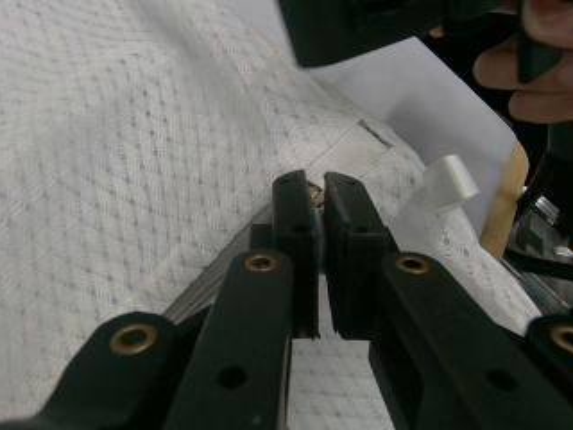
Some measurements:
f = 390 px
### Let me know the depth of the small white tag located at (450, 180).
15.2 centimetres

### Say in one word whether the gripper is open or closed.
Closed

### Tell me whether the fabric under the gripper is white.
Yes, it is white.

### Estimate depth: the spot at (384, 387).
7.5 centimetres

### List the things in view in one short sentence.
A black gripper, white textured fabric with a zipper and a white tag, part of a second black device, some human fingers and a pale table with a wooden-looking edge are in view.

